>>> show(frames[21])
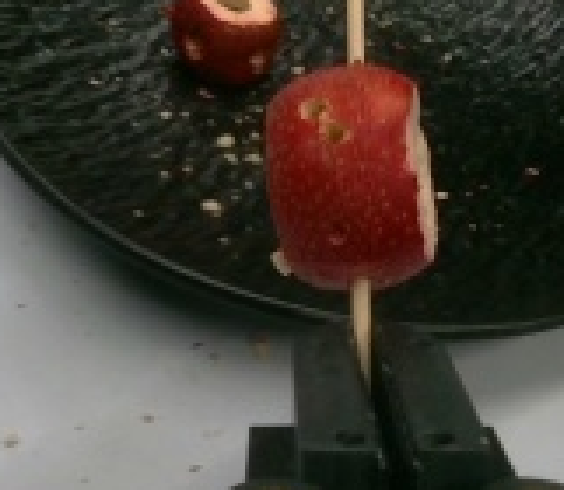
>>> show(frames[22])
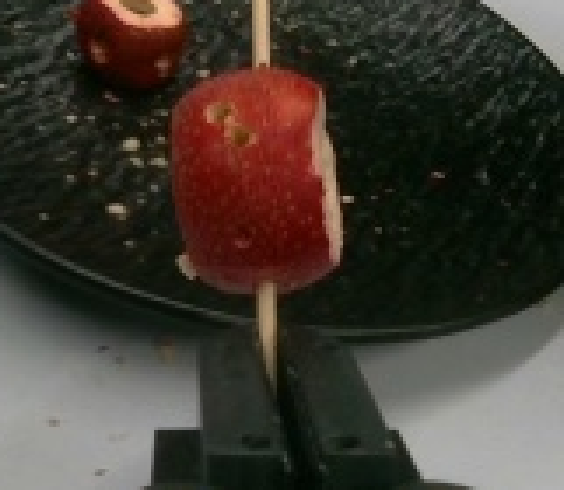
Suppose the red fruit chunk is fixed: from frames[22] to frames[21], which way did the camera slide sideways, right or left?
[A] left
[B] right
A

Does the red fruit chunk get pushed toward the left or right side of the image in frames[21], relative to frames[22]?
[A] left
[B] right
B

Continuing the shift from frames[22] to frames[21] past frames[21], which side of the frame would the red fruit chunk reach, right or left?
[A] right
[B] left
A

